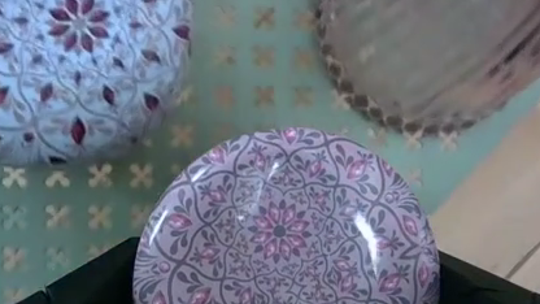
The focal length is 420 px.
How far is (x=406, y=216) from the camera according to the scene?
8.7 cm

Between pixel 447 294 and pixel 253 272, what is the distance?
0.039 metres

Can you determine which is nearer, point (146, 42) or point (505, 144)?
point (146, 42)

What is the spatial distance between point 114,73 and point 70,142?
0.015 metres

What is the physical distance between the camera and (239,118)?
0.123m

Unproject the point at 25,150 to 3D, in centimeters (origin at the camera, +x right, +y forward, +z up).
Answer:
(-4.4, 7.2, 0.0)

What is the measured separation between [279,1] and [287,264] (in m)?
0.080

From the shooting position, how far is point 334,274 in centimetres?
8.3

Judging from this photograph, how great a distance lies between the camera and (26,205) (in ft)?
0.362

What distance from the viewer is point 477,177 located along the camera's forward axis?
0.949 feet

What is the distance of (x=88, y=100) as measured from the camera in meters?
0.074

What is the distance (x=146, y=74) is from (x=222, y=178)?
25 mm

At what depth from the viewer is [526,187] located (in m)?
0.296

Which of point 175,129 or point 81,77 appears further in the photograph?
point 175,129

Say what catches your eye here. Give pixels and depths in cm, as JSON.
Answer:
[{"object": "small squat mauve round holder", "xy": [287, 269], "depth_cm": 8.2}, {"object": "blue patterned holder", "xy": [12, 42], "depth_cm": 7.1}]

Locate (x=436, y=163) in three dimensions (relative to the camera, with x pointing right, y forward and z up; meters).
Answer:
(0.051, 0.135, -0.004)

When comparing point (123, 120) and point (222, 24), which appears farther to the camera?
point (222, 24)

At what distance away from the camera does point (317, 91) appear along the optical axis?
0.421 ft
